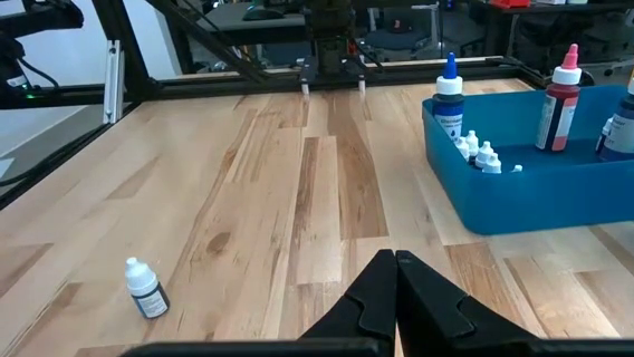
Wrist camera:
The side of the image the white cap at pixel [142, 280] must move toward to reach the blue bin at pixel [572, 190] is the right.
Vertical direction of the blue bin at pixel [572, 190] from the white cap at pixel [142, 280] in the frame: up
